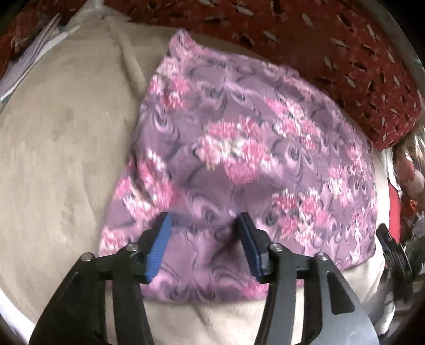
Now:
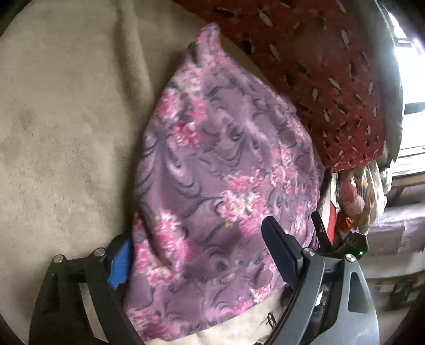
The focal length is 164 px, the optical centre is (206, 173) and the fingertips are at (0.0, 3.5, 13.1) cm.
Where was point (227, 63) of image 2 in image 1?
[205, 51]
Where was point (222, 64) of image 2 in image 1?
[200, 54]
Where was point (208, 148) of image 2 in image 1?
[191, 108]
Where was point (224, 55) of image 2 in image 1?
[201, 47]
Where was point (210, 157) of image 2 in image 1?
[193, 114]
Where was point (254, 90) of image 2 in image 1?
[235, 63]
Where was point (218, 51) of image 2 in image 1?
[194, 46]
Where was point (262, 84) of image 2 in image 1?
[247, 59]
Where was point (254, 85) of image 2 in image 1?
[236, 60]
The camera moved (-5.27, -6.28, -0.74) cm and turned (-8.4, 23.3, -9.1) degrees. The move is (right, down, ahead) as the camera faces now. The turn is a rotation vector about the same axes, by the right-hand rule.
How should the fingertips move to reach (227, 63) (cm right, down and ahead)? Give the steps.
Match in image 1: (205, 51)
Lens distortion: significant, but it mostly cancels in the depth
Without the rotation = (205, 51) rotated by (8.4, -23.3, 9.1) degrees = (156, -6)
Disparity in x = 156 − 227 = -71 px
Pixels from centre = 156 − 206 = -50 px
Depth = (focal length × move right − pixels from centre × move ahead) ÷ disparity = (164 × (-5.27) − (-50) × (-0.74)) ÷ (-71) = (-864.28 − 37) ÷ (-71) = -901.28 ÷ (-71) = 12.7 cm
Right of the camera ≈ 2.0 cm
Down from the camera ≈ -10.4 cm
Offset = (right, down, depth) − fingertips = (2.0, -10.4, 12.7) − (0.0, 3.5, 13.1) = (2.0, -13.9, -0.4) cm
If I closed now, would that point be between the fingertips? no
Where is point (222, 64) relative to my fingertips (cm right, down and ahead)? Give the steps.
Match in image 1: (200, 54)
Lens distortion: significant, but it mostly cancels in the depth
Without the rotation = (200, 54) rotated by (8.4, -23.3, 9.1) degrees = (149, -6)
Disparity in x = 149 − 222 = -73 px
Pixels from centre = 149 − 206 = -57 px
Depth = (focal length × move right − pixels from centre × move ahead) ÷ disparity = (164 × (-5.27) − (-57) × (-0.74)) ÷ (-73) = (-864.28 − 42.18) ÷ (-73) = -906.46 ÷ (-73) = 12.4 cm
Right of the camera ≈ 1.4 cm
Down from the camera ≈ -9.9 cm
Offset = (right, down, depth) − fingertips = (1.4, -9.9, 12.4) − (0.0, 3.5, 13.1) = (1.4, -13.4, -0.7) cm
If I closed now, would that point be between the fingertips? no
